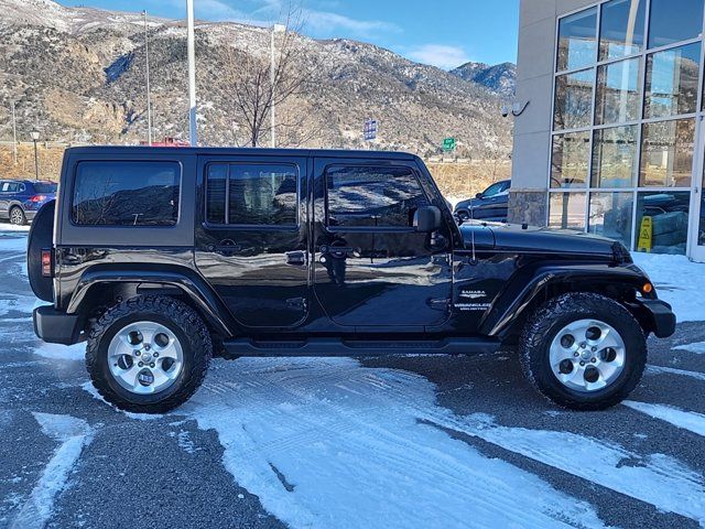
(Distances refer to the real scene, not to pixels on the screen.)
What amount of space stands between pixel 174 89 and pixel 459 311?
6890 cm

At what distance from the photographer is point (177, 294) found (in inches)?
161

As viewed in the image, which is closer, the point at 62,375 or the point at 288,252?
the point at 288,252

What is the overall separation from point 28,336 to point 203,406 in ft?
10.1

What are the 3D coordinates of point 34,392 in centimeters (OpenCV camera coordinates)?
(-243, 98, 441)

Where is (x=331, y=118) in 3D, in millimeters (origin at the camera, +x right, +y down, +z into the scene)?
(-2618, -17789, 70375)

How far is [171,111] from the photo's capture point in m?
61.7

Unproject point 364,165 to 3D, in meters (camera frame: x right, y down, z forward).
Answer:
(0.08, -0.71, 4.14)

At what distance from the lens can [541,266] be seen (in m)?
4.14

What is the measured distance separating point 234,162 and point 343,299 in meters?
1.24

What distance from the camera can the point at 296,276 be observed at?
4059 millimetres

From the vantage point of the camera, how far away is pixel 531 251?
415cm

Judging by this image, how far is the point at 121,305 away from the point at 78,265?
41cm

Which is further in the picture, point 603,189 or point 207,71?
point 207,71

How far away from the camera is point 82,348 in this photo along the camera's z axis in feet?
18.4

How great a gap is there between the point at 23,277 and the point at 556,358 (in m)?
9.10

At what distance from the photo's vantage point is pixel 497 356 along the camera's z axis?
5.52 metres

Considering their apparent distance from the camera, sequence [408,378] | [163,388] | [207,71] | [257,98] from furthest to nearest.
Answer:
1. [207,71]
2. [257,98]
3. [408,378]
4. [163,388]

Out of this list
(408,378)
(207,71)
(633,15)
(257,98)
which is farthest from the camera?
(207,71)

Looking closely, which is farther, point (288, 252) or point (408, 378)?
point (408, 378)

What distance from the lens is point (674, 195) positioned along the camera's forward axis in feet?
34.9

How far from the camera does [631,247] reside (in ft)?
37.8

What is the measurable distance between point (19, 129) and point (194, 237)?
63.4m
